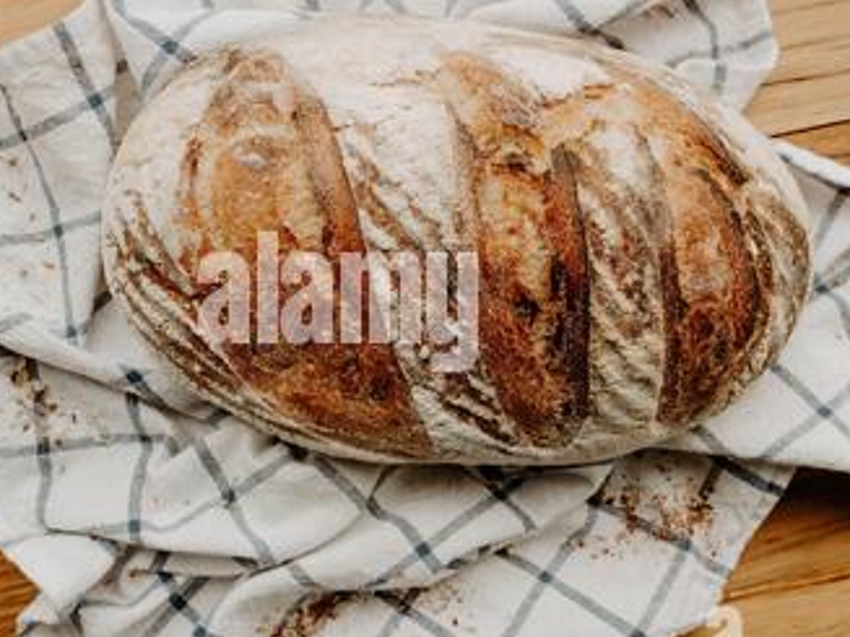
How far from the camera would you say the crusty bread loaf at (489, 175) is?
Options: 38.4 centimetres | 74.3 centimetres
74.3 centimetres
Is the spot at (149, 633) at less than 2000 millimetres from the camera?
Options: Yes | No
Yes
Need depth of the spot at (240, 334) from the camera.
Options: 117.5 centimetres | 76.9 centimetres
76.9 centimetres
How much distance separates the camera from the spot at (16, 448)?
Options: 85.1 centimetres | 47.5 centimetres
85.1 centimetres
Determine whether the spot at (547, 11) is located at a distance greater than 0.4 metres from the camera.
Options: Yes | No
Yes
